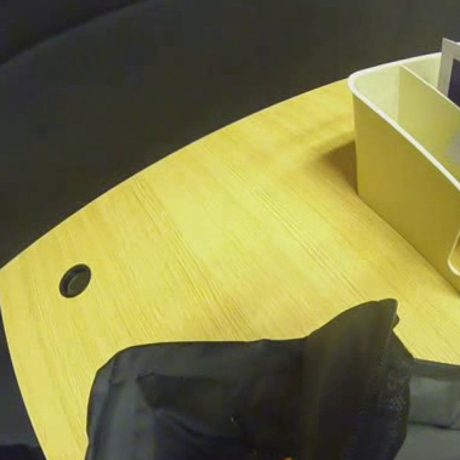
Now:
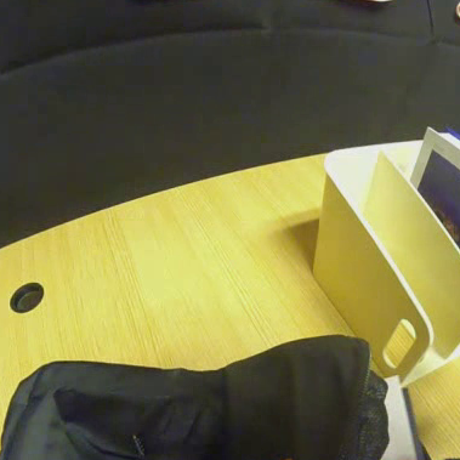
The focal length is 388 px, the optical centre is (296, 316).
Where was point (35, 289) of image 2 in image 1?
[81, 270]
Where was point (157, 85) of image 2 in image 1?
[150, 46]
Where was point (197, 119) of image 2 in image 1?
[200, 70]
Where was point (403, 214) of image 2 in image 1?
[440, 121]
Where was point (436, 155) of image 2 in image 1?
[458, 63]
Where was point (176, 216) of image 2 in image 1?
[205, 168]
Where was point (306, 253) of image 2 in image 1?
[347, 176]
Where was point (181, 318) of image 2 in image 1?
[238, 265]
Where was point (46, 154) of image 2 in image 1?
[56, 138]
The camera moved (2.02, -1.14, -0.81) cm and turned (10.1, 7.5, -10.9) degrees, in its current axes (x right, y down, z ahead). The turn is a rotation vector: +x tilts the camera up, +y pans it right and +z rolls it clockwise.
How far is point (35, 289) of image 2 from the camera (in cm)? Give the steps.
Match in image 1: (81, 270)
Lens distortion: too large to triangulate
Estimated depth ≈ 50.1 cm
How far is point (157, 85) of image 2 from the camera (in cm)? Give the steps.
Match in image 1: (150, 46)
Lens distortion: too large to triangulate
Estimated depth ≈ 41.1 cm
